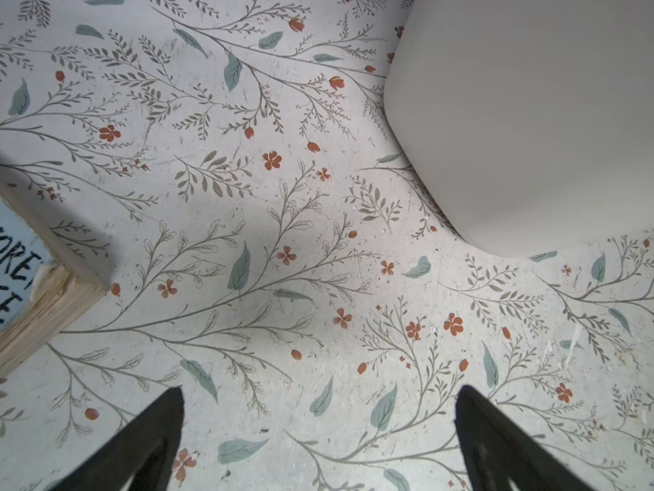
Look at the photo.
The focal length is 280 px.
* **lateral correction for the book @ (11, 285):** left
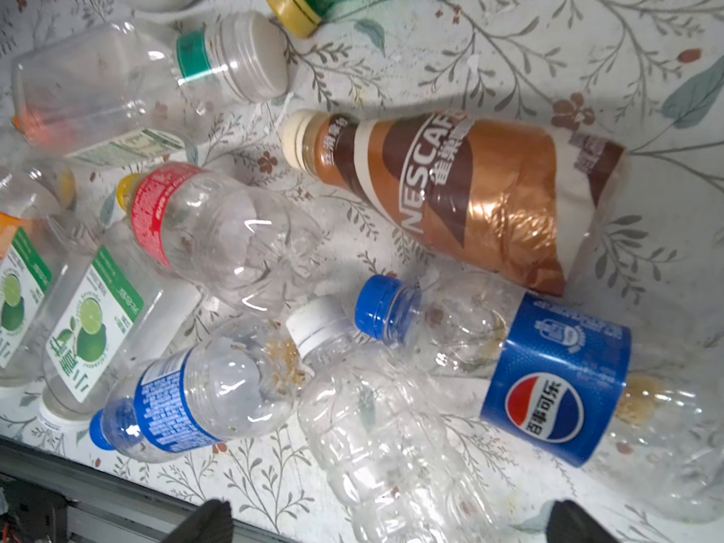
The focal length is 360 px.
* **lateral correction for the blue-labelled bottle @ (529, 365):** right
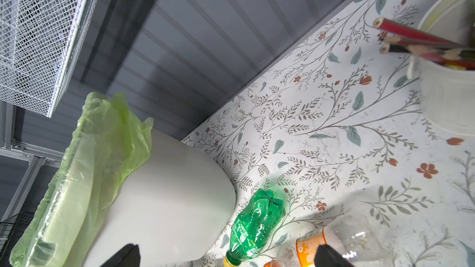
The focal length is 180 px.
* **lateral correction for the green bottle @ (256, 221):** right
